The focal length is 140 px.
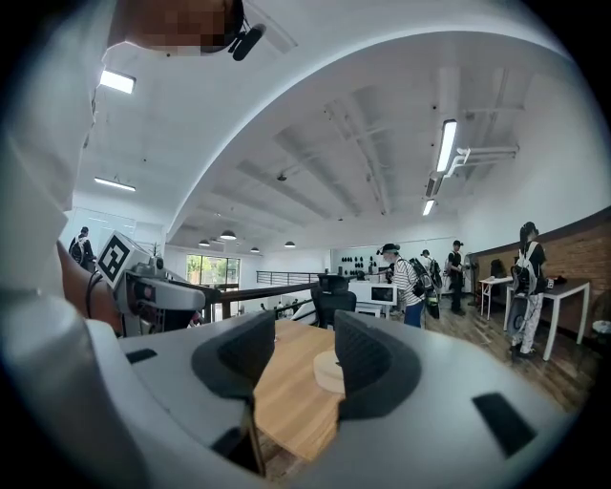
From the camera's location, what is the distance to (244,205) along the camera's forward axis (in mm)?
5026

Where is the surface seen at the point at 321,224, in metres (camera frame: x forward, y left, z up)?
(6.864, -0.798, 0.841)

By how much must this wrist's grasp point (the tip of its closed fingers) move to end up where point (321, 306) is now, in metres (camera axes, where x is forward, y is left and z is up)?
(1.322, -0.180, -0.615)

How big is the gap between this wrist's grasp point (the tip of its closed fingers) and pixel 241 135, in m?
1.238

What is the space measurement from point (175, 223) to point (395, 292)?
4487 millimetres

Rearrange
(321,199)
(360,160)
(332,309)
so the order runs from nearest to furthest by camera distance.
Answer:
(332,309)
(360,160)
(321,199)

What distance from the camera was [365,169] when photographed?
123.91 inches

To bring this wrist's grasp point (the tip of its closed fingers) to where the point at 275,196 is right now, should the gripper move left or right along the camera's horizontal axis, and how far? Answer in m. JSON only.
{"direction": "left", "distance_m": 0.991}

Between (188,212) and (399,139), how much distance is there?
13.664 feet

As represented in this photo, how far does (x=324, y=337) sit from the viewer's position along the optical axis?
853 millimetres

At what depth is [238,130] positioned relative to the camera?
0.866m

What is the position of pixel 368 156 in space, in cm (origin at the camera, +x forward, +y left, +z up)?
(258.4, -131.2, 178.7)

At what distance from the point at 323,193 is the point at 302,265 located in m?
3.578

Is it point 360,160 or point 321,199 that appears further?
point 321,199

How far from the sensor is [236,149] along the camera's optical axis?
3.314 ft

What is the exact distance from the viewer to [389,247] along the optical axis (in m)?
1.691

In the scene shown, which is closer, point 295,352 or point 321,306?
point 295,352

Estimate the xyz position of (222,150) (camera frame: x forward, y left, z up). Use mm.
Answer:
(1002, 692, 779)

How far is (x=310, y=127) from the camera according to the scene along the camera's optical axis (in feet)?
7.213

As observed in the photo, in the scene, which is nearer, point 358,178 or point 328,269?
point 358,178

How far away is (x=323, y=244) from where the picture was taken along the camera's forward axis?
6.691 m

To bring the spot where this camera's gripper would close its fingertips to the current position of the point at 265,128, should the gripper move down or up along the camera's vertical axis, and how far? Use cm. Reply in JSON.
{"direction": "up", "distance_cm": 85.7}

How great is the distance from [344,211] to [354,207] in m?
0.590

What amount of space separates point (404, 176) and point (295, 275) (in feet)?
19.365

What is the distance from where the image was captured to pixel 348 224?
21.016ft

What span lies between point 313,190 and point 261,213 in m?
2.511

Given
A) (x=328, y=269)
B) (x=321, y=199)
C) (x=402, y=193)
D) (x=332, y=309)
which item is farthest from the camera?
(x=328, y=269)
